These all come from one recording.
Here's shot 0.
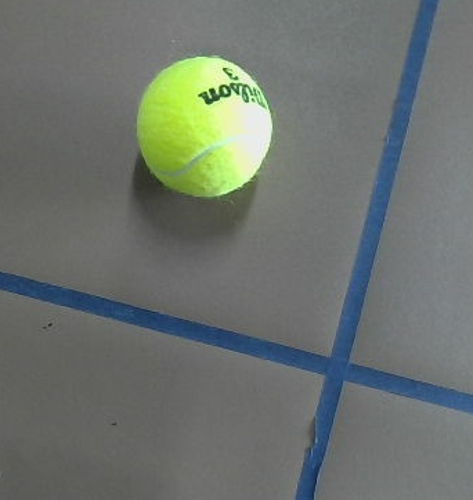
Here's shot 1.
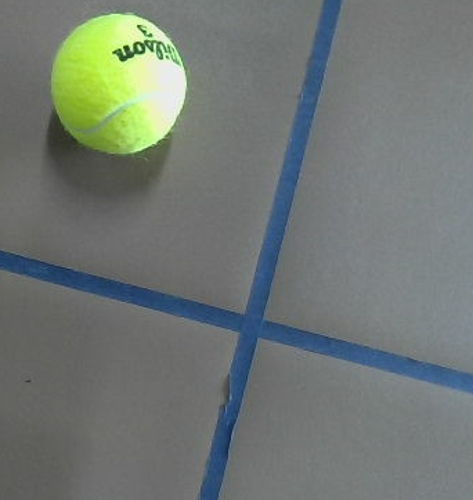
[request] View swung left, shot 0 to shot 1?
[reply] no
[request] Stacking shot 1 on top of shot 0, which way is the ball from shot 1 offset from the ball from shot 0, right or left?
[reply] left
